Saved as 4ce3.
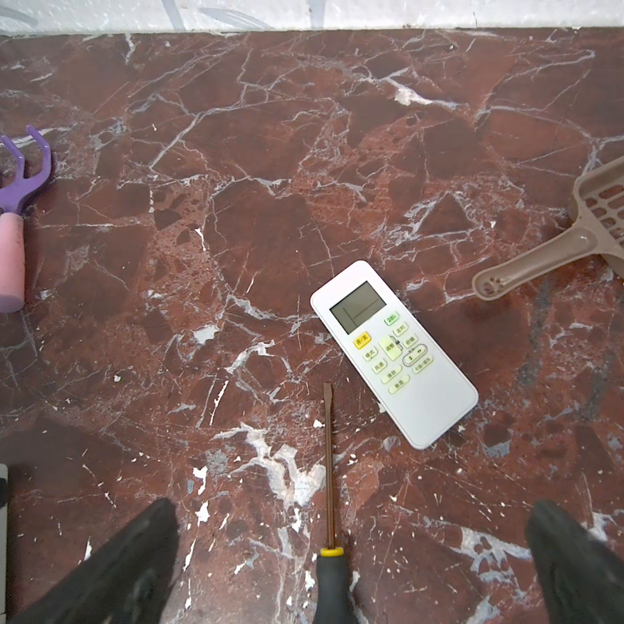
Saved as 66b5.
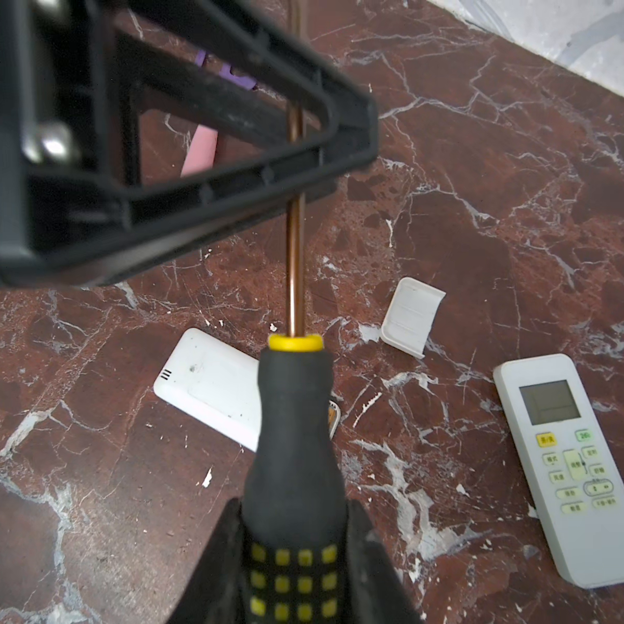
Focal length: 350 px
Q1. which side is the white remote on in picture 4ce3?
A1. Right

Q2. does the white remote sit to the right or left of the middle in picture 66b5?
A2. Right

